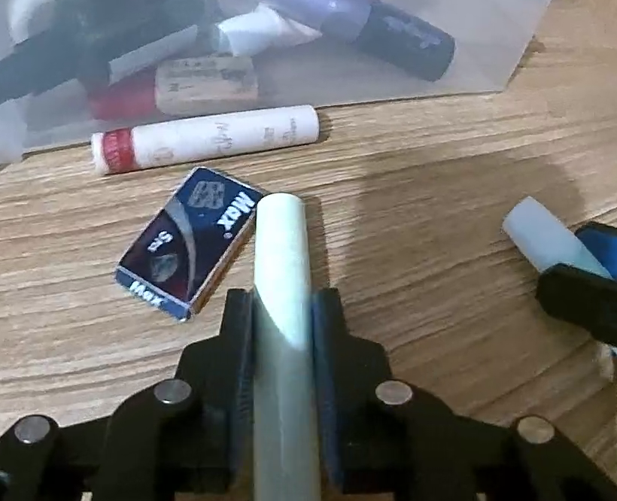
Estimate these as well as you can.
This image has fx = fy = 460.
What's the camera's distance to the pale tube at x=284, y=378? 11.2 centimetres
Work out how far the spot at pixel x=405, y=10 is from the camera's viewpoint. 15.6 centimetres
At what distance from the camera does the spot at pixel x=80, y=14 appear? 11.2 centimetres
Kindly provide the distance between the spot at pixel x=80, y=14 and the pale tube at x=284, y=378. 11.8 centimetres
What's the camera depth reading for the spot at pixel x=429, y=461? 6.7 centimetres
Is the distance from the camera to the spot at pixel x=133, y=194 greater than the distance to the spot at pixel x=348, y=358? yes
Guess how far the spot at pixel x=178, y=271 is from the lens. 13.3 centimetres
